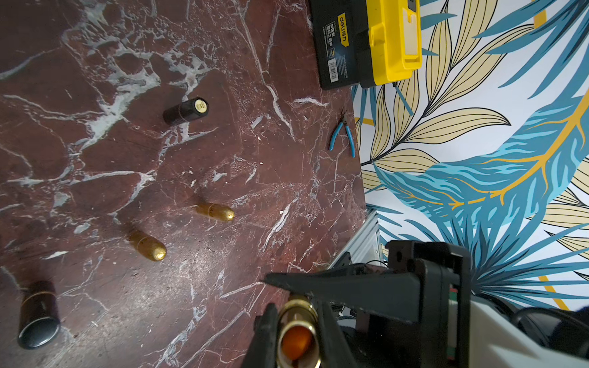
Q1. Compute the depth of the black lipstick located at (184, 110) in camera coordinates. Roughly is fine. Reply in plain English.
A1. The depth is 244 millimetres.

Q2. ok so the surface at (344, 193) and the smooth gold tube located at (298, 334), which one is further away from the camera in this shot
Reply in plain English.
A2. The surface at (344, 193), it's more distant.

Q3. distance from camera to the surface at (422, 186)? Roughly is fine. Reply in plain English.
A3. The depth is 654 millimetres.

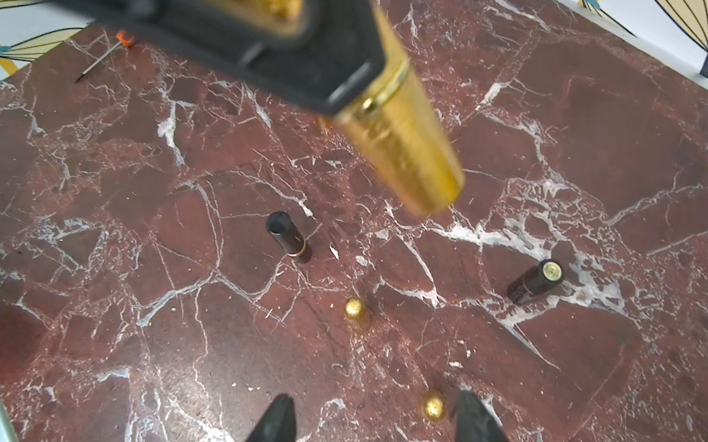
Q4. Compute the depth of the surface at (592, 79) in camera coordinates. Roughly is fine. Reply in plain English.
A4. The depth is 396 millimetres.

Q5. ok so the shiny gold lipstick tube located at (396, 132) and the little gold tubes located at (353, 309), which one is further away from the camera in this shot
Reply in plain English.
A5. The little gold tubes, it's more distant.

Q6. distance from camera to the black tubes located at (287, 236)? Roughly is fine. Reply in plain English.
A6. The depth is 294 millimetres.

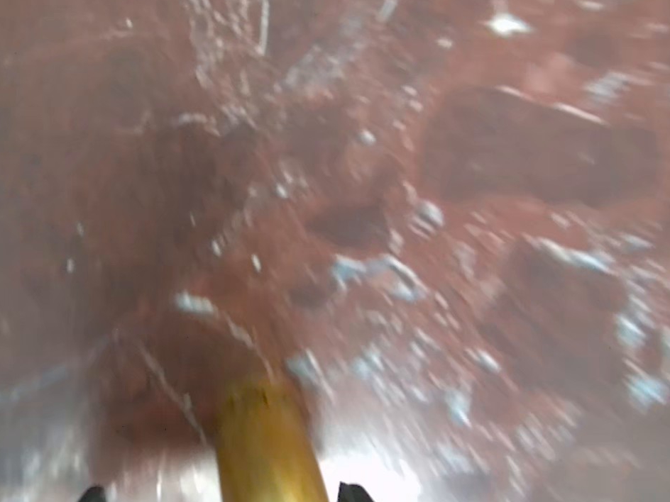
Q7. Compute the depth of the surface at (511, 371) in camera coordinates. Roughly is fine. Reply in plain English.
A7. The depth is 121 millimetres.

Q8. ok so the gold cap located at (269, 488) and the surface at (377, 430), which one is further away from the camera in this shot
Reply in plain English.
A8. The surface at (377, 430), it's more distant.

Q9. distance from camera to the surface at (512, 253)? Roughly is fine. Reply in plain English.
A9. The depth is 116 millimetres.

